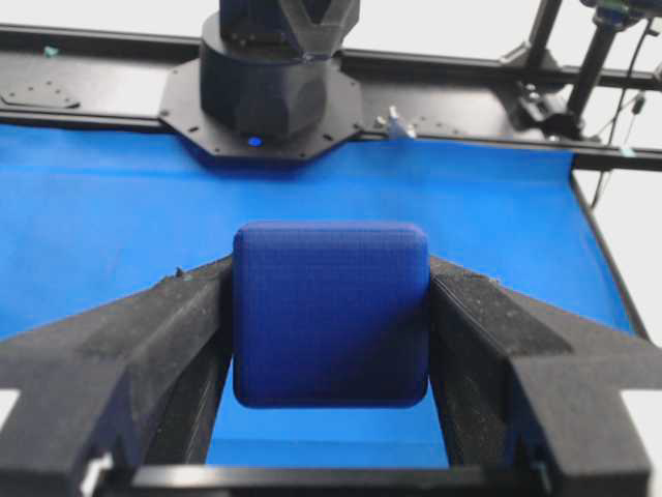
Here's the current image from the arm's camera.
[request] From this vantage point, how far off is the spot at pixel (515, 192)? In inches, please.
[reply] 25.0 inches.
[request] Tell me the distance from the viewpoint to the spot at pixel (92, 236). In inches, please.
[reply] 21.3 inches.
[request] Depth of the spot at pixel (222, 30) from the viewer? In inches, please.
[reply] 23.4 inches.
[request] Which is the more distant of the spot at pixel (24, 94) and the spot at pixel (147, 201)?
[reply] The spot at pixel (24, 94).
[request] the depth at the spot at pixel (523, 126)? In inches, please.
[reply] 28.5 inches.
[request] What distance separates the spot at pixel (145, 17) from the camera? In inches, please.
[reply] 32.3 inches.
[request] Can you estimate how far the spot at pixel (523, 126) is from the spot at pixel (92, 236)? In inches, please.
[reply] 18.3 inches.
